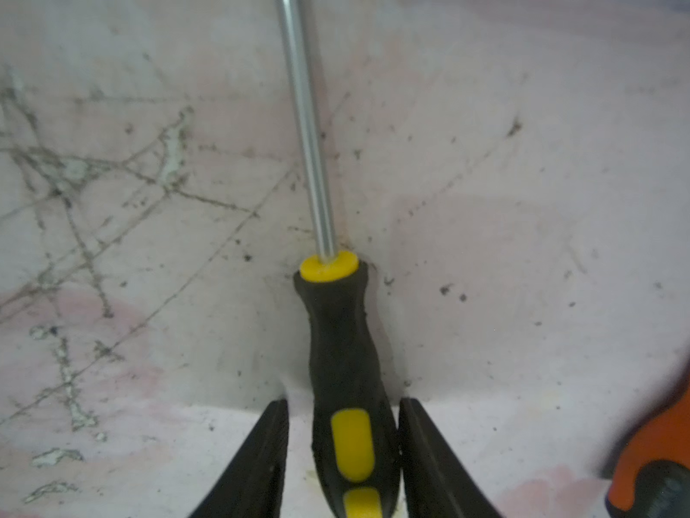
What's the camera's distance to the black-and-yellow screwdriver at (340,340)? No need to be exact. Say it as you would aloud.
Seven centimetres
Range to the spot at pixel (42,235)? No need to be exact. Say it as you would aloud.
Seven centimetres
Check whether the spot at pixel (16,232) lies at a greater depth than the spot at pixel (683,425). Return a boolean.
False
Which of the spot at pixel (141,369) and the spot at pixel (393,128) is at the greater distance from the camera?
The spot at pixel (141,369)
Check whether the distance from the camera to the desktop at (517,224) exceeds 5 centimetres. Return a boolean.
True
